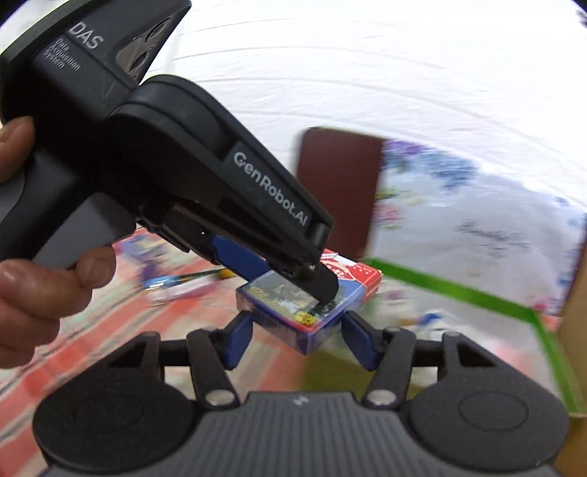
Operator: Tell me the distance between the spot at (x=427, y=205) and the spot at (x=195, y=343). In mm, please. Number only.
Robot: 459
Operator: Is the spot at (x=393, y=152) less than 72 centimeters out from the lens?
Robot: yes
